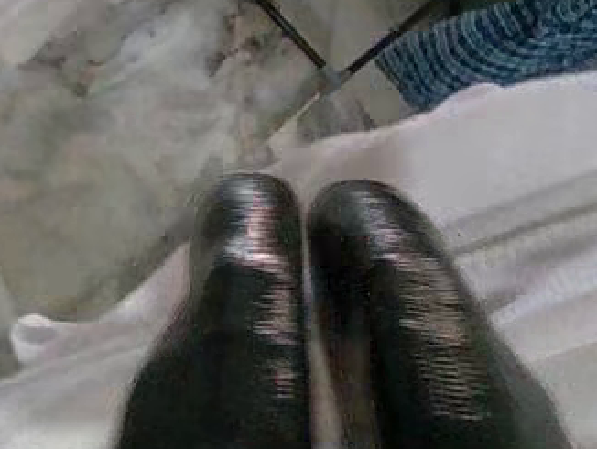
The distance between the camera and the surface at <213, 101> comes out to 122.2 cm.
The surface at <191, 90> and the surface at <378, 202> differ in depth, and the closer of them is the surface at <378, 202>.
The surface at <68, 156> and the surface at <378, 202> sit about 93.7 cm from each other.
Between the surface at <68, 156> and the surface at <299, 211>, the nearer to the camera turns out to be the surface at <299, 211>.
